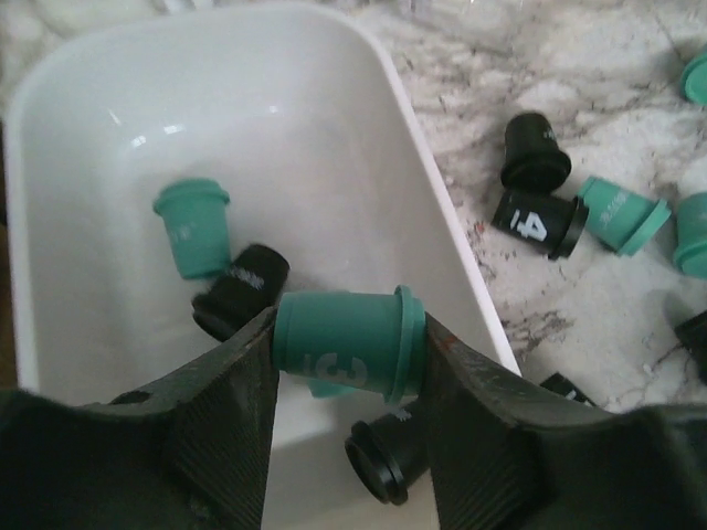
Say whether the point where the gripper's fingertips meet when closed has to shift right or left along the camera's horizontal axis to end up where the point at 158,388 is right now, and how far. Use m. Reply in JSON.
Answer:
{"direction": "left", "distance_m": 0.031}

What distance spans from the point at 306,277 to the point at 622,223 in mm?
166

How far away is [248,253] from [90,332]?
73mm

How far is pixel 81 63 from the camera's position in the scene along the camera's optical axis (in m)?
0.190

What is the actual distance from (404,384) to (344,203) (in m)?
0.134

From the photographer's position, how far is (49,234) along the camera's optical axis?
0.168 m

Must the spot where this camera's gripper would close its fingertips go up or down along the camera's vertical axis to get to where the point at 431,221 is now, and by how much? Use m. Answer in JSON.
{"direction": "up", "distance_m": 0.037}

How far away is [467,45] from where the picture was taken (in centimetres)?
28.8

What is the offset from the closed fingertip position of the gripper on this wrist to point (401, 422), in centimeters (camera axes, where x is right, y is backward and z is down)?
(2.6, -2.8, 4.6)

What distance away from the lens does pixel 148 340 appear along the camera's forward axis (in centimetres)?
20.5

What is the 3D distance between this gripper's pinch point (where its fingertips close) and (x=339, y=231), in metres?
0.089

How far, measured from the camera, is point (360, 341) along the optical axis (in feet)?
0.405

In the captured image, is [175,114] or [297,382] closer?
[297,382]

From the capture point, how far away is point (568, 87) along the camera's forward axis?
28.3cm

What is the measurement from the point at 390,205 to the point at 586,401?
129 millimetres

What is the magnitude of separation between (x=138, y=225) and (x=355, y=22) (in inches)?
5.80

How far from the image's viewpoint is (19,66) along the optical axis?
25.5 cm

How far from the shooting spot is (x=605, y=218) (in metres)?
0.227

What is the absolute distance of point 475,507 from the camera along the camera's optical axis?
0.243 feet

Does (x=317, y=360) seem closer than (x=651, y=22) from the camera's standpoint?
Yes

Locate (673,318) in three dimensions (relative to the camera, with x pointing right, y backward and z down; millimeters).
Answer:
(176, -235, 29)

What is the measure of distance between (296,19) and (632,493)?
22.4 cm

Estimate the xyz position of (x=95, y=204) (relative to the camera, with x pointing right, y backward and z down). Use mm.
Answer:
(-128, -214, -31)

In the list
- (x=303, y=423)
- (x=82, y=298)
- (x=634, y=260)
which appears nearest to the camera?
(x=82, y=298)

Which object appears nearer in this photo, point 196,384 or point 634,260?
point 196,384

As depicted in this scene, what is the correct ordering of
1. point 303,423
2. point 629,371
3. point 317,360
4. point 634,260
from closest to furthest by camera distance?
point 317,360 < point 303,423 < point 629,371 < point 634,260

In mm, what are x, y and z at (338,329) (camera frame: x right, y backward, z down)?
(-4, -125, 18)
